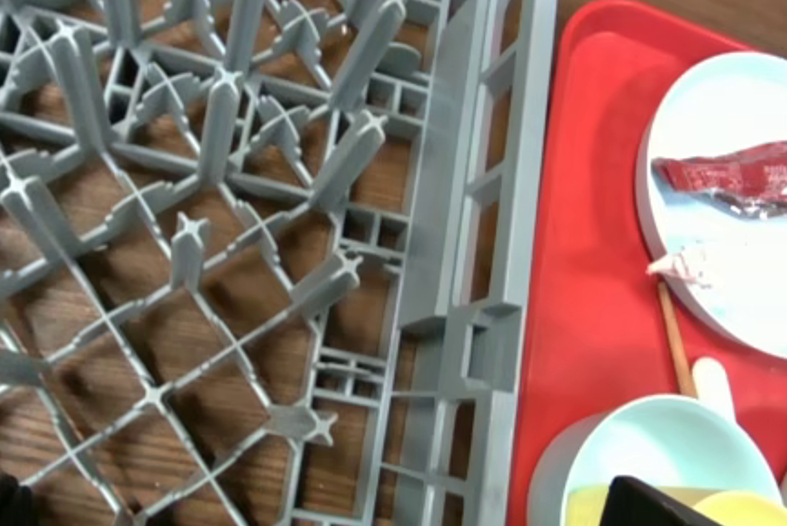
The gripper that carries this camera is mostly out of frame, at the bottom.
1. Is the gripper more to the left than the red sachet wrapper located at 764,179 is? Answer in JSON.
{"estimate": true}
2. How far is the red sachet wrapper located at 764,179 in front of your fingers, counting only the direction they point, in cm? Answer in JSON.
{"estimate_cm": 26.6}
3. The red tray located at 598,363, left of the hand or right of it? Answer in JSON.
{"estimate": "right"}
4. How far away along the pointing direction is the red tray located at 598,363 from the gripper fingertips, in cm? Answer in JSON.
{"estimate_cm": 19.7}
